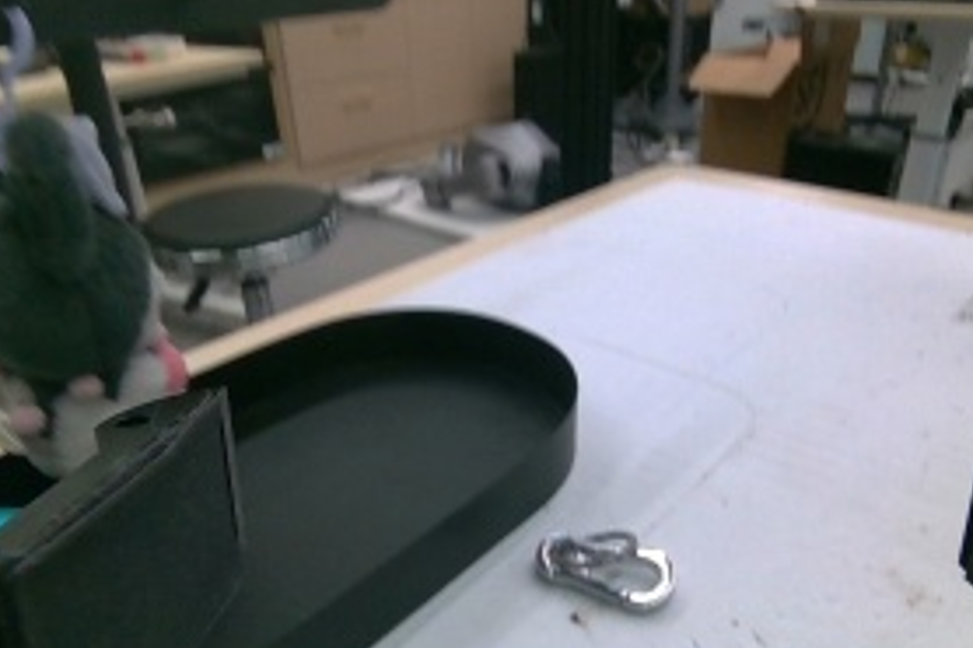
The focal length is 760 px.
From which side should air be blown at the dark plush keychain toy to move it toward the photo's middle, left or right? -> left
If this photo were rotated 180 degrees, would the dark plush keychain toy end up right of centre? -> yes
